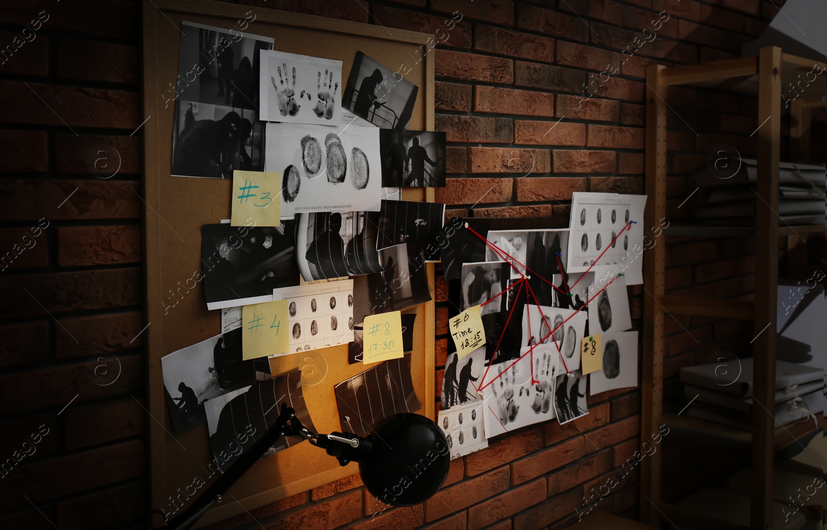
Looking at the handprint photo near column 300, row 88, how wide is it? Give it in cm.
13 centimeters

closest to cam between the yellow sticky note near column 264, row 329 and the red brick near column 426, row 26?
the yellow sticky note

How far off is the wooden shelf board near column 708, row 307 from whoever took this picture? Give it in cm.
154 centimeters

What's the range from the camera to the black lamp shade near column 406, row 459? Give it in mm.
894 millimeters

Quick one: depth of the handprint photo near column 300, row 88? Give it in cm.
101 centimeters

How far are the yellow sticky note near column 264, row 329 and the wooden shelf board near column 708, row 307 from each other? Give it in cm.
103 centimeters

